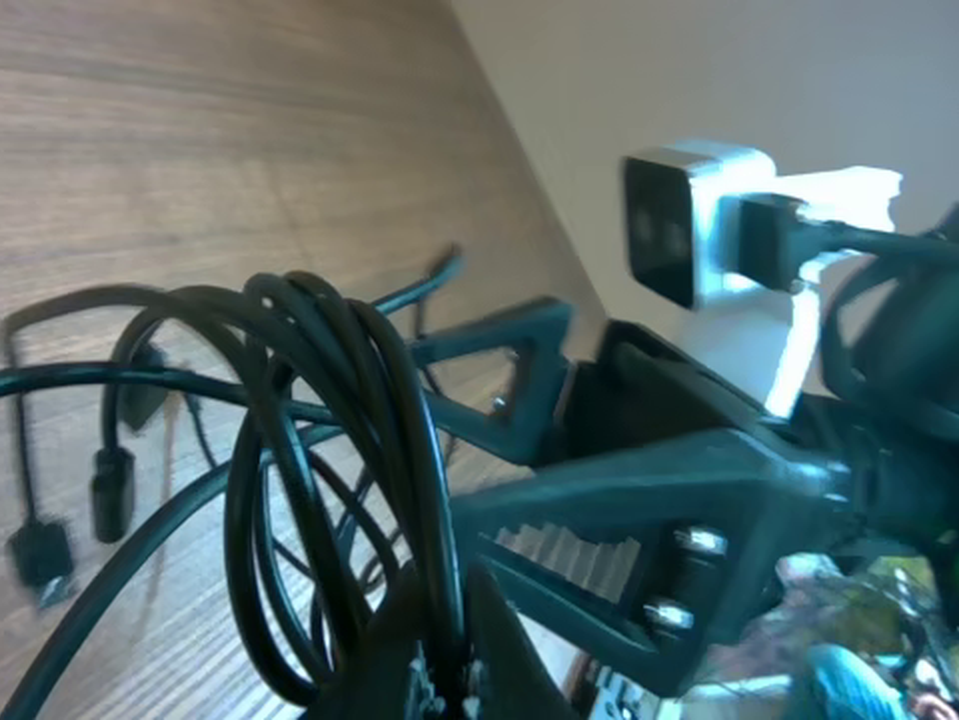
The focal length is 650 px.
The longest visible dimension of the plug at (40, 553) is 1.3 inches.
